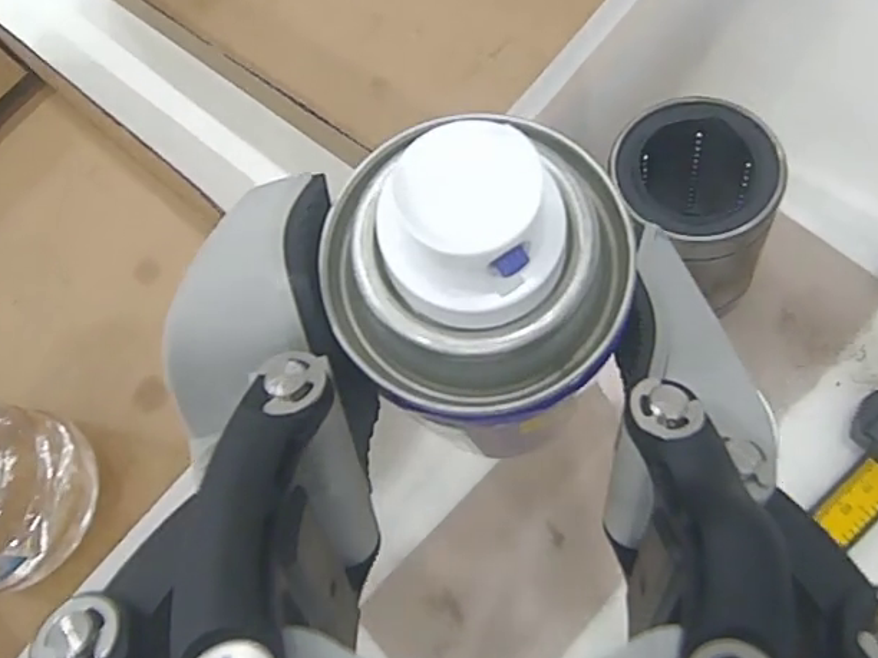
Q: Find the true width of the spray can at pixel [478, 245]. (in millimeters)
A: Approx. 46 mm.
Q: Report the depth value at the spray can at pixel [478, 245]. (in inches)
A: Approx. 3.3 in.
